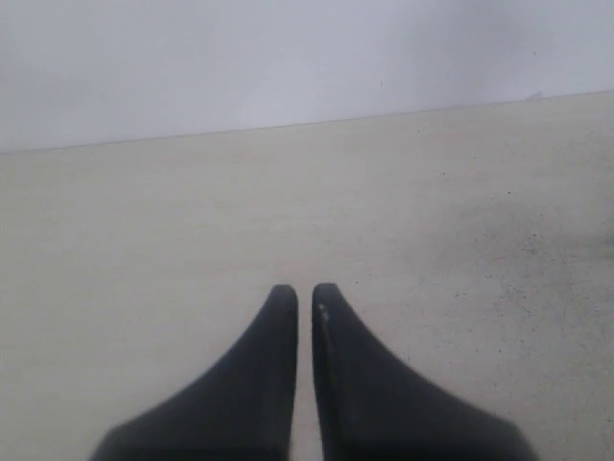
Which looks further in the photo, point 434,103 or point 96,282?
point 434,103

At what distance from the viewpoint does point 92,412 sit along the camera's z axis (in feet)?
1.025

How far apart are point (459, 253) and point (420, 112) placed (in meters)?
0.307

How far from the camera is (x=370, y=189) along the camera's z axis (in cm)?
50.4

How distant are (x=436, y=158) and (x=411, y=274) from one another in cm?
19.9

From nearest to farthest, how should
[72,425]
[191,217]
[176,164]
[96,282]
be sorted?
[72,425] < [96,282] < [191,217] < [176,164]

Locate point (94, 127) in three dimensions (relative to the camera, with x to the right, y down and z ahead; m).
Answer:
(-0.296, -0.115, 0.669)

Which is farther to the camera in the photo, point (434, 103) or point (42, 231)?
point (434, 103)

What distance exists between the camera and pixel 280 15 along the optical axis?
0.590 m

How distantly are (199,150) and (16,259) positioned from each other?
0.256 m

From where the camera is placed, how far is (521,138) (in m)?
0.561

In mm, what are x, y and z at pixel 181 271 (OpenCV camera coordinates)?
(-111, 56, 425)

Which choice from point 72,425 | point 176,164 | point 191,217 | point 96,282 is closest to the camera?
point 72,425

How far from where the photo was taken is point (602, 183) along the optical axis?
47.0 cm

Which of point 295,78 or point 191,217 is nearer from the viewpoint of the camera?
point 191,217

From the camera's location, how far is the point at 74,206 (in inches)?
21.11

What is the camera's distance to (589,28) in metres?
0.594

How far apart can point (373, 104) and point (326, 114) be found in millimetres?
67

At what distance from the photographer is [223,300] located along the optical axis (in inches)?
15.28

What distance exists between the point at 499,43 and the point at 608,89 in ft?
0.571

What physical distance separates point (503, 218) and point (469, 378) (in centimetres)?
18.4

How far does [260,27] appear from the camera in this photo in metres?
0.598

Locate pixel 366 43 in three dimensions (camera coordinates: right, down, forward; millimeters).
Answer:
(78, -212, 609)
